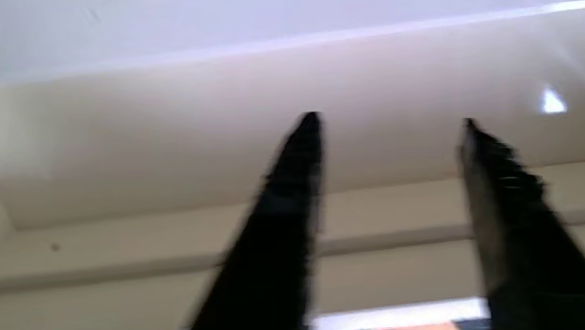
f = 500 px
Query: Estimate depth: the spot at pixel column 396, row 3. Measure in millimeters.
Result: about 213 millimeters
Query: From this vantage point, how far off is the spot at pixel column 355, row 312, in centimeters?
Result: about 29.9 centimeters
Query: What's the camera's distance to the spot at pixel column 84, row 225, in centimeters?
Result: about 42.0 centimeters
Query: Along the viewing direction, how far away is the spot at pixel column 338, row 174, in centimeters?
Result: about 38.5 centimeters
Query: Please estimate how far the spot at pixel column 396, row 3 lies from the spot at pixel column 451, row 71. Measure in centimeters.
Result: about 14.3 centimeters
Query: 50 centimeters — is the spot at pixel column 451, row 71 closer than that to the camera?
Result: yes
